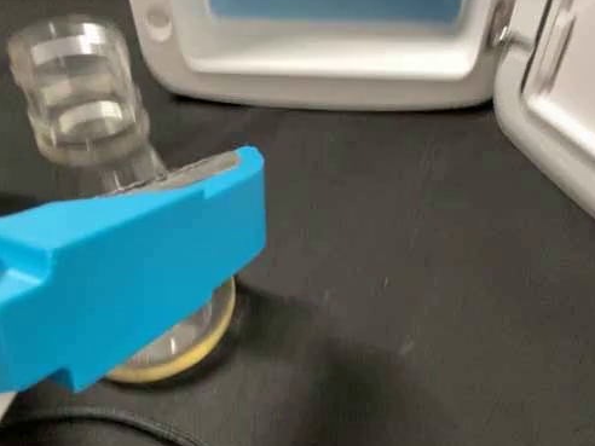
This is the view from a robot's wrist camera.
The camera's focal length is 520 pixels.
What distance is pixel column 477, row 271 from the camera at? Tell me briefly. Pixel column 477, row 271 is at a depth of 11.9 inches.
Distance of pixel column 345, row 161 from the lens? Use a full sentence. Looking through the camera, pixel column 345, row 161 is about 15.1 inches away.
What's the depth to pixel column 478, row 73? Use a full sentence. In this image, the depth of pixel column 478, row 73 is roughly 15.7 inches.
depth of pixel column 315, row 137
Use a full sentence. From the viewpoint of this photo, pixel column 315, row 137 is 16.0 inches away.
Is pixel column 392, row 150 set back farther from the camera than pixel column 292, row 433? Write 1 for yes and 0 for no. 1
